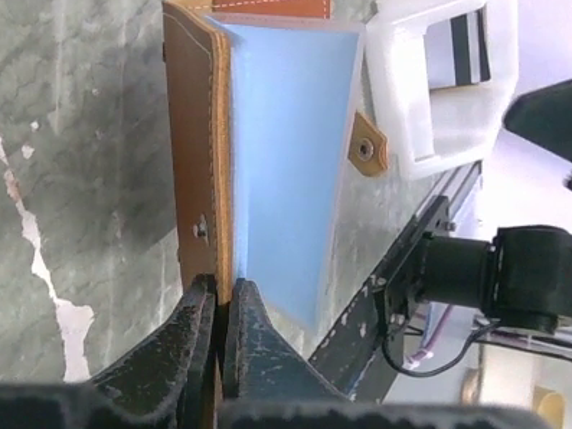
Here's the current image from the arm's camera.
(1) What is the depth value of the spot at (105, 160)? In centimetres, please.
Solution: It's about 20.6 cm away.
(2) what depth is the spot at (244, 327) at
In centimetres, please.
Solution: It's 10.7 cm away.
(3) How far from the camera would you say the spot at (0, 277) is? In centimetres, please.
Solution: Around 17.1 cm.
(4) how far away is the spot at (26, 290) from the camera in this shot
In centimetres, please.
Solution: The camera is 17.9 cm from the spot at (26, 290).
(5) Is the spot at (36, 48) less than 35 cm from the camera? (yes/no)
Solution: yes
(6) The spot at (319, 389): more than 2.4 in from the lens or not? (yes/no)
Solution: yes
